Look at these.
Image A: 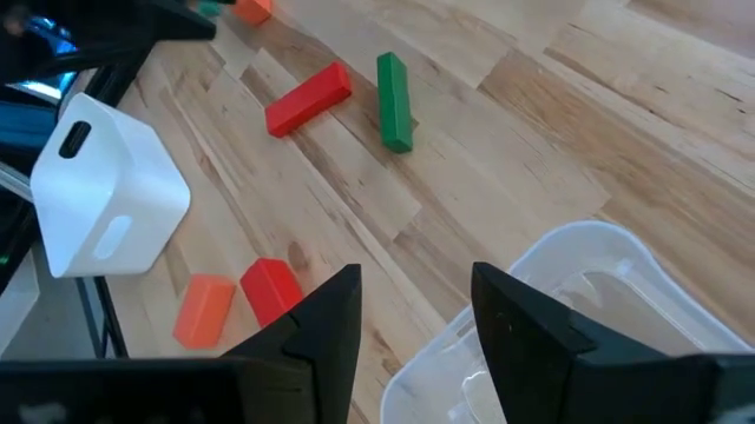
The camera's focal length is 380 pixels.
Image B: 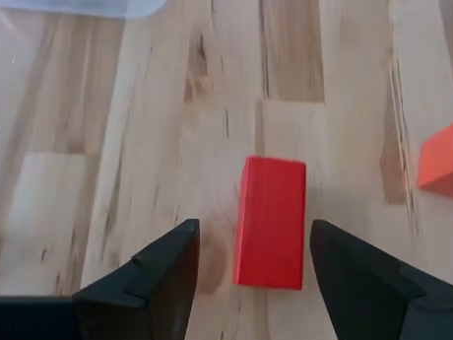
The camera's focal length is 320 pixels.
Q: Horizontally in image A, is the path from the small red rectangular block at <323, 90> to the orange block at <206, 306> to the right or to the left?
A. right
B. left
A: B
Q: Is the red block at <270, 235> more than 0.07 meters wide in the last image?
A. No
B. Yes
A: A
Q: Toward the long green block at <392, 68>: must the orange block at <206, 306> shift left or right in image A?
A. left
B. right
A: B
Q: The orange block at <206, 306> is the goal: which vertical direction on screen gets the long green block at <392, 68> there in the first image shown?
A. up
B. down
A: B
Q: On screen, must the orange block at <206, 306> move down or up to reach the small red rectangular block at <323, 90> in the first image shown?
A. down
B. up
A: B
